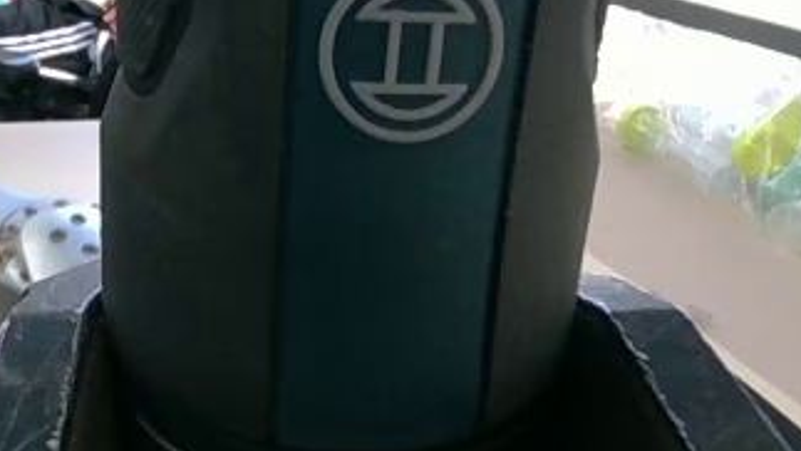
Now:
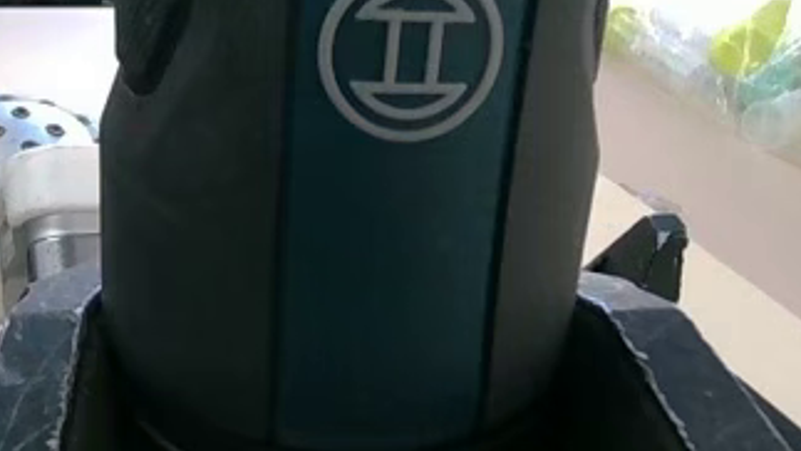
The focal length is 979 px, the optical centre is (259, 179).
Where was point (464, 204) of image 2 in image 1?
on the gripper
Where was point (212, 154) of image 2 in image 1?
on the gripper
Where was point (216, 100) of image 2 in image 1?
on the gripper
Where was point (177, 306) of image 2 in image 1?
on the gripper
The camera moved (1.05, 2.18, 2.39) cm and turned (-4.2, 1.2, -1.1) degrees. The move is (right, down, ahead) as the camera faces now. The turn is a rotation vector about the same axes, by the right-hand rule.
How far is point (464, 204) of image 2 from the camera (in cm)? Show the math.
Same point in image 1: it moves with the camera, so can't triangulate
Depth ≈ 6.4 cm
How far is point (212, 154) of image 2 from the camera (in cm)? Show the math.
Same point in image 1: it moves with the camera, so can't triangulate
Depth ≈ 6.4 cm
